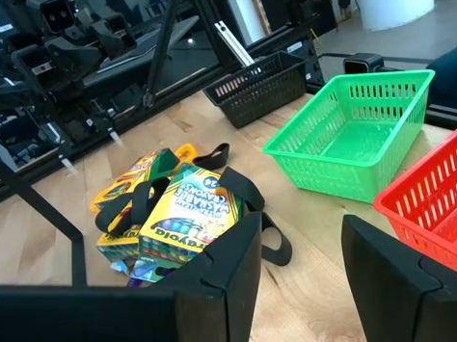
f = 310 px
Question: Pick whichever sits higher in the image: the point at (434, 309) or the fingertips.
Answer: the fingertips

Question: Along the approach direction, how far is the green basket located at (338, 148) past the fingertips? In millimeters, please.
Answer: 294 millimeters

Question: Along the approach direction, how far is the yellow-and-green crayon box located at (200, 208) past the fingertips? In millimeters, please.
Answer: 174 millimeters

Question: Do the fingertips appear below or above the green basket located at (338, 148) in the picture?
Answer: below

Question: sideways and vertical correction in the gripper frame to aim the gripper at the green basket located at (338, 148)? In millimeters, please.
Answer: right: 78 millimeters, down: 55 millimeters

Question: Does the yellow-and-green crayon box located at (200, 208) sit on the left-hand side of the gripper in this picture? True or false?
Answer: true

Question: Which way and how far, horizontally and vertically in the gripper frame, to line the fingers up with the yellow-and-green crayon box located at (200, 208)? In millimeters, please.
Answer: left: 78 millimeters, down: 81 millimeters

